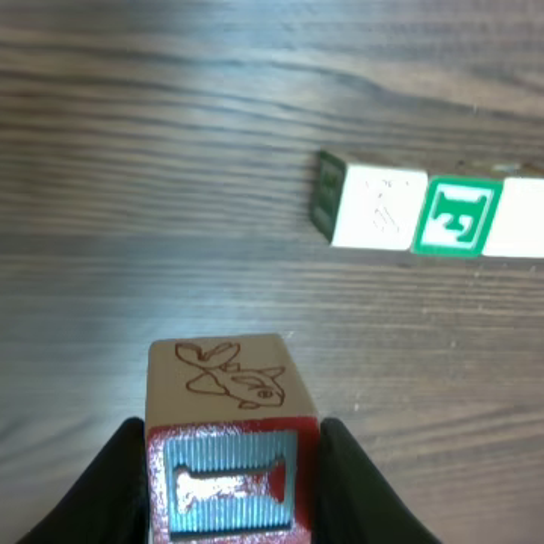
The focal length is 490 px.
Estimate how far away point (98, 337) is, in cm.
21.3
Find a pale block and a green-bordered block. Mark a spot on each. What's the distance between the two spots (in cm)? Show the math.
Pale block: pixel (534, 201), depth ≈ 18.0 cm
Green-bordered block: pixel (460, 206), depth ≈ 17.6 cm
Gap in the image plane ≈ 2.9 cm
Depth gap = 18.0 - 17.6 = 0.4 cm
Total distance = sqrt(gap in the image plane^2 + depth gap^2) = sqrt(2.9^2 + 0.4^2) = 2.9 cm
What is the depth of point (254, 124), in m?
0.185
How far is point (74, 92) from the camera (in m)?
0.172
